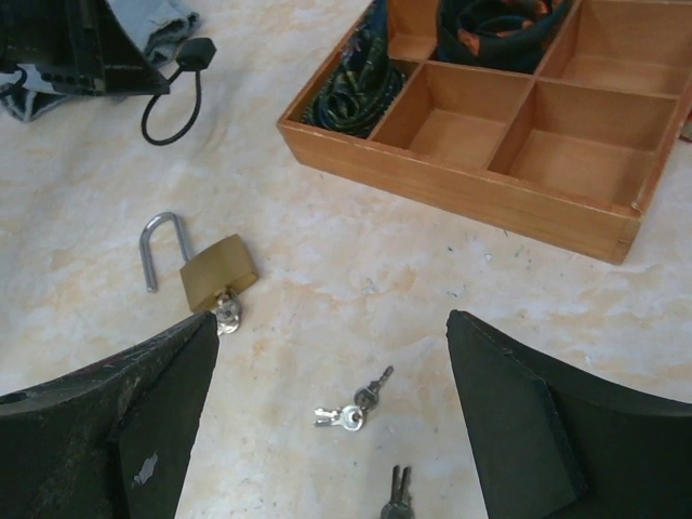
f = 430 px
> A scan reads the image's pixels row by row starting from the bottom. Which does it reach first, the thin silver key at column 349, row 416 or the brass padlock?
the thin silver key
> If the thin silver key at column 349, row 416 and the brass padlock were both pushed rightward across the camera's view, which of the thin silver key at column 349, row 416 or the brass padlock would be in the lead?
the thin silver key
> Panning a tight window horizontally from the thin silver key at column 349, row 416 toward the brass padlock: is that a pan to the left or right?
left
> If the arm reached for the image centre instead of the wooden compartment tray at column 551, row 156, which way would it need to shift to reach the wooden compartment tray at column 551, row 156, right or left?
right
